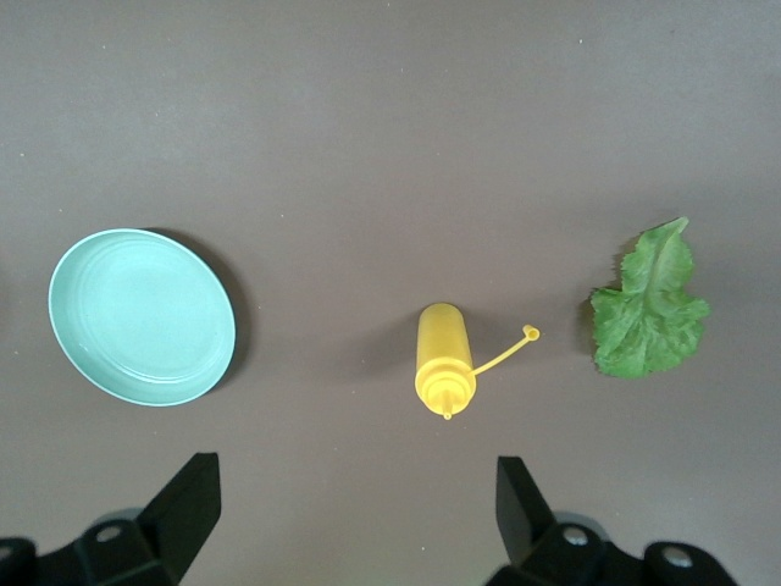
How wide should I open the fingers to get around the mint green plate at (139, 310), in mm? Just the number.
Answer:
197
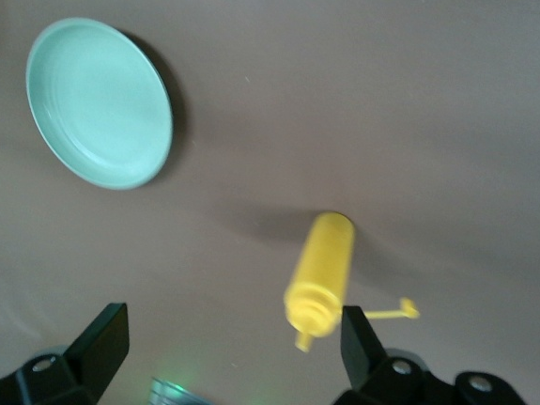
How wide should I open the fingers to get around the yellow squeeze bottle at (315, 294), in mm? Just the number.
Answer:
48
